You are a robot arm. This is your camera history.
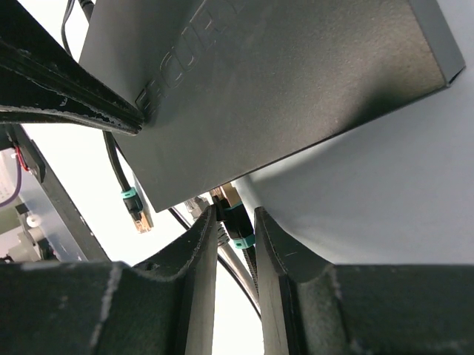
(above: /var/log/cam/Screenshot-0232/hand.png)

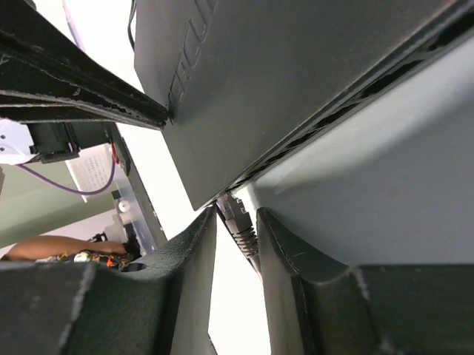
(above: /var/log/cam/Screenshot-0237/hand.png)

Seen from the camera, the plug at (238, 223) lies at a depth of 143 mm.
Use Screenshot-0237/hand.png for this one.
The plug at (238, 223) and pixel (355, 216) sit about 61 mm from each other.
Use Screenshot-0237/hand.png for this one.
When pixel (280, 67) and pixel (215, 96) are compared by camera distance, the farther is pixel (215, 96).
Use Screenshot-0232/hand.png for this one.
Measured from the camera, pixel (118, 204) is 289 mm away.
